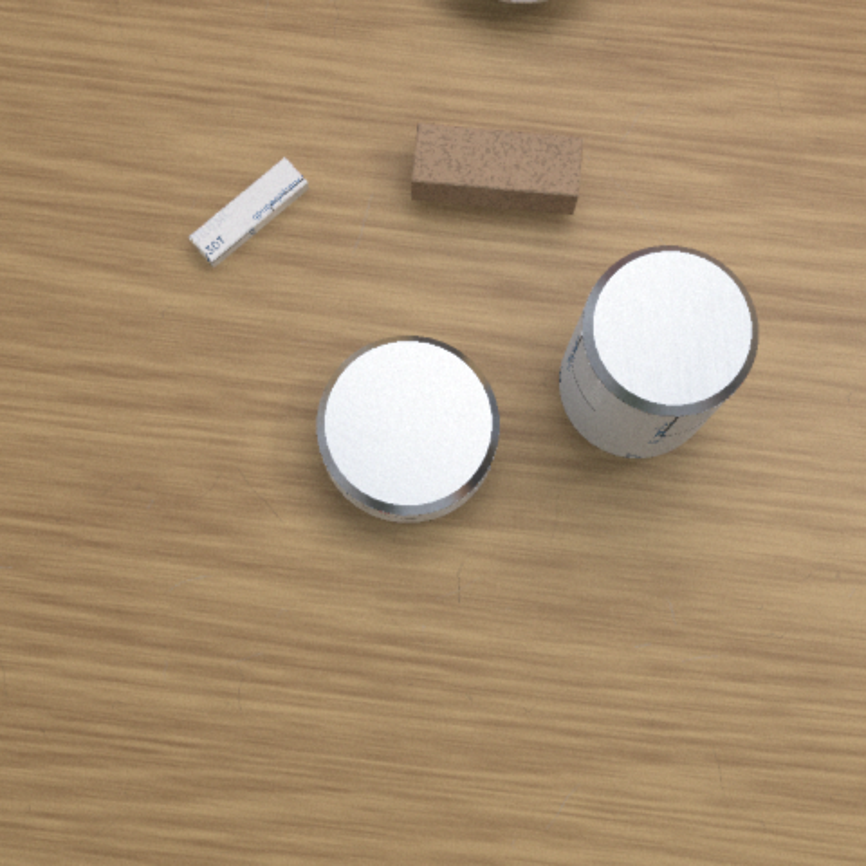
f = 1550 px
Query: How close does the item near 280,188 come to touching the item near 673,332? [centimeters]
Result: 15.1
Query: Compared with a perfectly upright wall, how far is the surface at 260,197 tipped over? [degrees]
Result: 90
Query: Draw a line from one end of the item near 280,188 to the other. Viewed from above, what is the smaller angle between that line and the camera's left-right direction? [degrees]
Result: 42
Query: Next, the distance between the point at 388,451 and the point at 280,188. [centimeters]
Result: 14.8
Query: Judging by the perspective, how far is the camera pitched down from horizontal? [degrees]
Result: 79
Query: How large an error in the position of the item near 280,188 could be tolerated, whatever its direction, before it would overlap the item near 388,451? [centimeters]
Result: 8.4
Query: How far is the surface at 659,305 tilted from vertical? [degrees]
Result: 90
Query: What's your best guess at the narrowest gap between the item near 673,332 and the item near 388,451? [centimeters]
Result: 3.3
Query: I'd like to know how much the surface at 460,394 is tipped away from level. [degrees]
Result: 0
